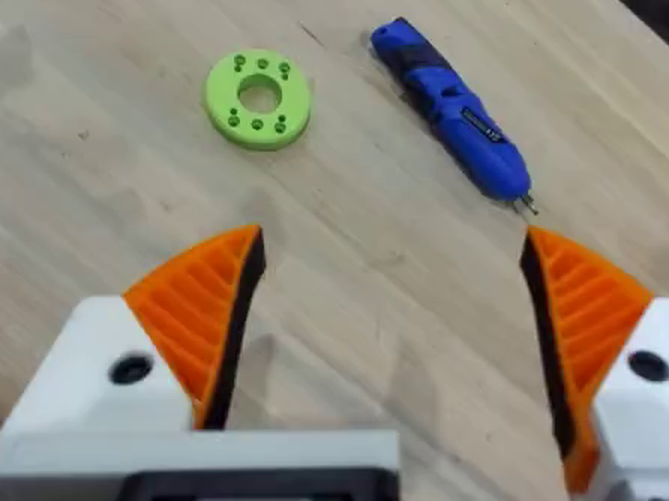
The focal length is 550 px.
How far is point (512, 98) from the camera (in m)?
0.566
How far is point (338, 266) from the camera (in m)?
0.471
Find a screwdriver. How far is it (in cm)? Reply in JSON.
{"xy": [447, 104], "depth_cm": 49.3}
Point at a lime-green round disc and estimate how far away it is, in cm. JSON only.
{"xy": [254, 66], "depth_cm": 47.5}
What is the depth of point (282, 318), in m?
0.447
